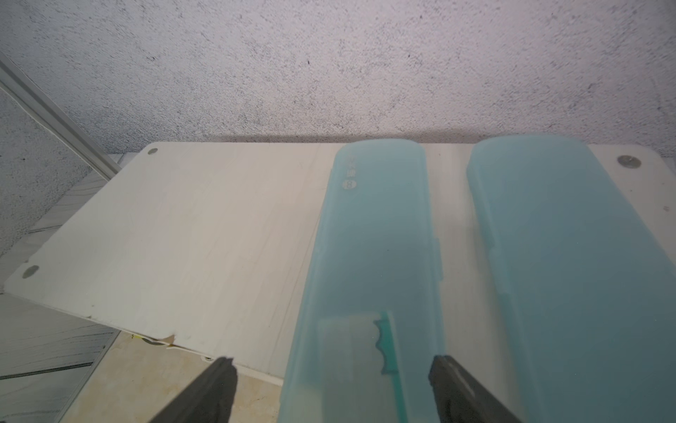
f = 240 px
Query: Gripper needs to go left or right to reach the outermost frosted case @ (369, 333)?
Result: It's right for the outermost frosted case @ (369, 333).
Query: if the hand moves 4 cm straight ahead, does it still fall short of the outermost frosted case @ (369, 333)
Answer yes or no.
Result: no
